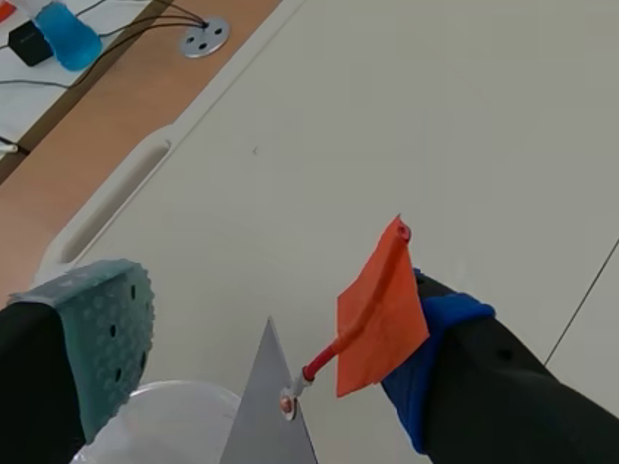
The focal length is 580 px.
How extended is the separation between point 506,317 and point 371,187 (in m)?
0.104

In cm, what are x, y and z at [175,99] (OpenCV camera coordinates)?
(-17.5, -17.3, 76.4)

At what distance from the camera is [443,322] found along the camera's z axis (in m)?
0.080

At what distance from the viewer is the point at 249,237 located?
32.5cm

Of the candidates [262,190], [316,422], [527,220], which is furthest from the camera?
[262,190]

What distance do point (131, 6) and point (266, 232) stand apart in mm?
718

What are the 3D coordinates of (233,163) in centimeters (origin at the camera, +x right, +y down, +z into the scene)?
(-4.7, -4.2, 35.9)

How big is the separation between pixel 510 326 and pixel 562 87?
14.2cm

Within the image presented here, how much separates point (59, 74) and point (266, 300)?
2.334 ft

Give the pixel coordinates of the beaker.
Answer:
(163, 394)

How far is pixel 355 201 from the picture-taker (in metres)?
0.316

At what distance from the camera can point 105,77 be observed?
0.842 meters

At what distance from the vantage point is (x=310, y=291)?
0.967 ft

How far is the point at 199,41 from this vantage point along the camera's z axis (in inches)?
32.12

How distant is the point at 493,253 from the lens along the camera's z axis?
0.902 ft

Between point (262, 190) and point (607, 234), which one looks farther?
point (262, 190)

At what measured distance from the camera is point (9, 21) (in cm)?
99.7
